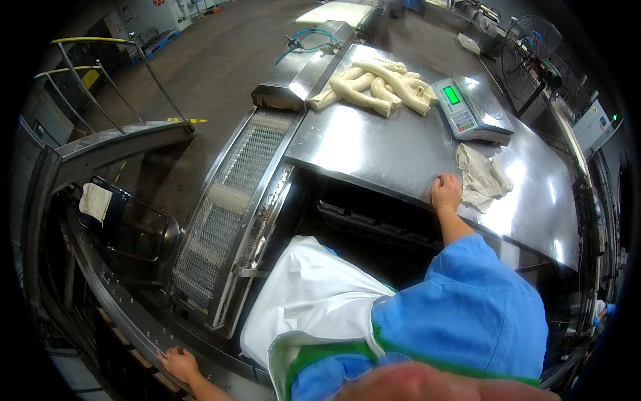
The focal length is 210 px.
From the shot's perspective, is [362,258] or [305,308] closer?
[305,308]

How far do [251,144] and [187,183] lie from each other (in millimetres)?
1297

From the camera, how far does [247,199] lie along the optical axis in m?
0.540

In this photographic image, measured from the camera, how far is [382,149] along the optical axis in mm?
586

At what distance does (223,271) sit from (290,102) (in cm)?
54.8

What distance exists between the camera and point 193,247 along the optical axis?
501 mm

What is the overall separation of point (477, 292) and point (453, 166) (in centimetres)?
54.3

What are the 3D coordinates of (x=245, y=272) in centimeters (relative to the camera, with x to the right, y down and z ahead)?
(-20.5, 19.7, 51.2)

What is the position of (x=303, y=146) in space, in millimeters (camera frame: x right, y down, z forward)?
(-48, -159, 590)

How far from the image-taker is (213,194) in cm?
55.4

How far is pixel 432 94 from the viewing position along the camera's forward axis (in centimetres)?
64.1

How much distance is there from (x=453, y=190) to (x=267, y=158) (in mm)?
541

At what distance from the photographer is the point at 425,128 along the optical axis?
630mm

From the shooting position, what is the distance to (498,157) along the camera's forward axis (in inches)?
20.90

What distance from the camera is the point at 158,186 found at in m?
1.372

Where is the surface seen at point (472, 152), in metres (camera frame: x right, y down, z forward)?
(0.525, -0.165, 0.549)

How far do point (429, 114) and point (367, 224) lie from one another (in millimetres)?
484

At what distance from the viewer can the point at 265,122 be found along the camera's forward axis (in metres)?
0.646

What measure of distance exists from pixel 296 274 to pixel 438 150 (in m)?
0.608

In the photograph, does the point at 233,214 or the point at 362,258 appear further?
the point at 362,258
